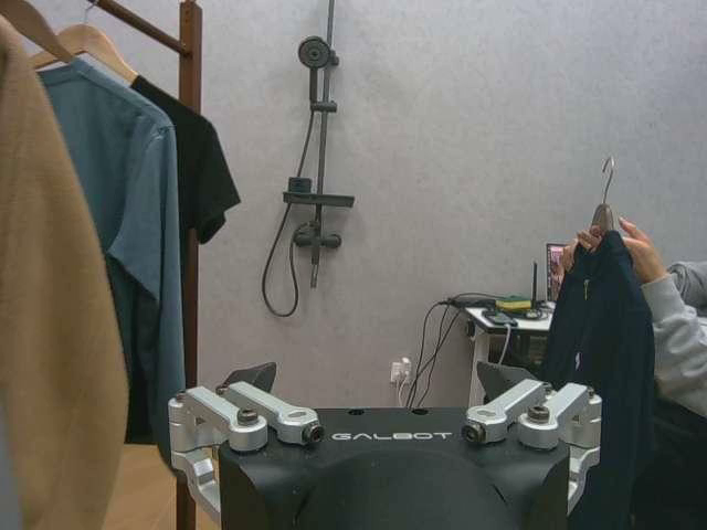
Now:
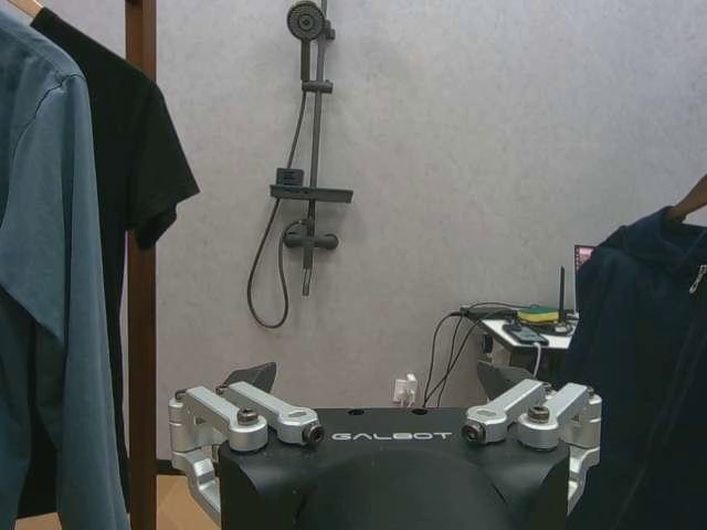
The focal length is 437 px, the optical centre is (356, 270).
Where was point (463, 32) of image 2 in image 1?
[450, 58]
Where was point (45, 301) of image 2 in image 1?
[148, 278]
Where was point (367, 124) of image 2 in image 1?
[367, 138]
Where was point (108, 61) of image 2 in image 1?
[178, 108]
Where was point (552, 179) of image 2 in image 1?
[529, 186]
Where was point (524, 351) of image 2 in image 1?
[497, 331]
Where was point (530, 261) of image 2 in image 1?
[511, 258]
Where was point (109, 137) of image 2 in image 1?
[181, 163]
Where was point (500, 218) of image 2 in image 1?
[484, 220]
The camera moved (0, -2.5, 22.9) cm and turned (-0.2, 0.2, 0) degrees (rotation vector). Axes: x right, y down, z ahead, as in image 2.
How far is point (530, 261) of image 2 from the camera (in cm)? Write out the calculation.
In image 1: (511, 258)
Lens distortion: small
Corrected for the turn = (511, 258) rotated by (0.2, -0.2, 0) degrees = (509, 256)
Parallax in x = 509 - 530 = -21 px
Pixels from centre = 509 - 356 = 153 px
Depth = (focal length · move right - pixels from centre · move ahead) / parallax = (437 · 0 - 153 · 22.9) / (-21) = (0 - 3503.7) / (-21) = -3503.7 / (-21) = 166.8 cm
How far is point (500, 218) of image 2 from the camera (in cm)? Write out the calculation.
In image 1: (484, 220)
Lens distortion: small
Corrected for the turn = (484, 220) rotated by (0.2, -0.2, 0) degrees = (482, 219)
Parallax in x = 482 - 500 = -18 px
Pixels from centre = 482 - 356 = 126 px
Depth = (focal length · move right - pixels from centre · move ahead) / parallax = (437 · 0 - 126 · 22.9) / (-18) = (0 - 2885.4) / (-18) = -2885.4 / (-18) = 160.3 cm
